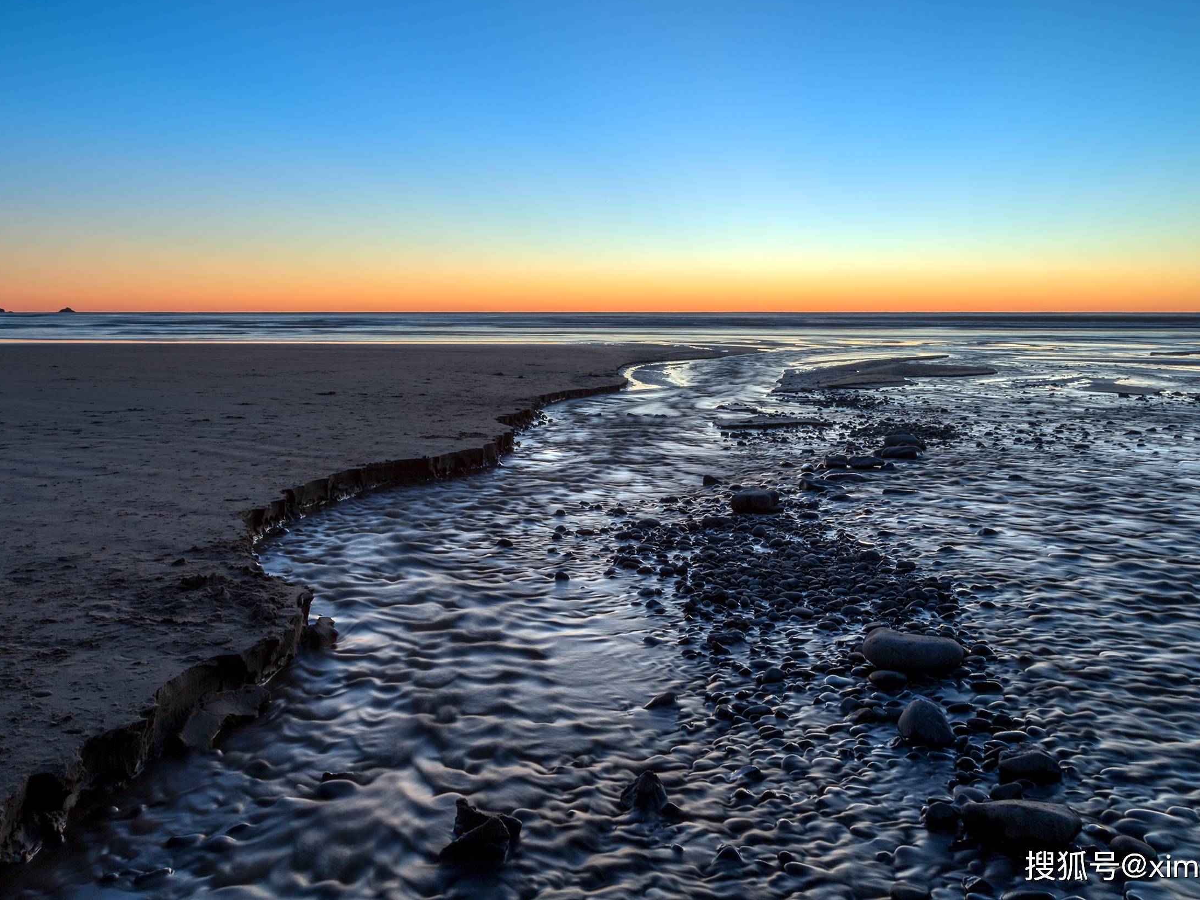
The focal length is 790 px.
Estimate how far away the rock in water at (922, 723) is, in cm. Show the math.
Opposite edges: (897, 728), (951, 728)
Actual size: about 27.2 cm
Apparent size = 951 - 897 = 54 px
Distance = focal length * actual size / apparent size = 790 * 27.2 / 54 = 397.9 cm
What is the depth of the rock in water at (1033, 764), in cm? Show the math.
Opposite edges: (997, 767), (1060, 767)
Actual size: about 28.8 cm
Apparent size = 1060 - 997 = 63 px
Distance = focal length * actual size / apparent size = 790 * 28.8 / 63 = 361.1 cm
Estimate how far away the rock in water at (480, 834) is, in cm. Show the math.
Opposite edges: (454, 825), (515, 844)
Actual size: about 26.0 cm
Apparent size = sqrt((515 - 454)^2 + (844 - 825)^2) = 64 px
Distance = focal length * actual size / apparent size = 790 * 26.0 / 64 = 320.9 cm
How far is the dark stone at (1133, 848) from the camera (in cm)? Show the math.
Opposite edges: (1108, 846), (1155, 850)
Actual size: about 18.9 cm
Apparent size = sqrt((1155 - 1108)^2 + (850 - 846)^2) = 47 px
Distance = focal length * actual size / apparent size = 790 * 18.9 / 47 = 317.7 cm
